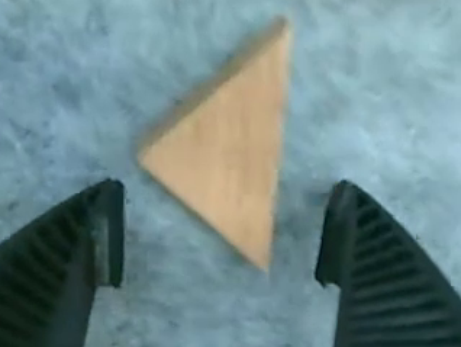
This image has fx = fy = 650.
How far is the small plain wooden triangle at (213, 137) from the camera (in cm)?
11.3
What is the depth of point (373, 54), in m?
0.114
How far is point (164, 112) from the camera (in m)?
0.118
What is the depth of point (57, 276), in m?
0.098
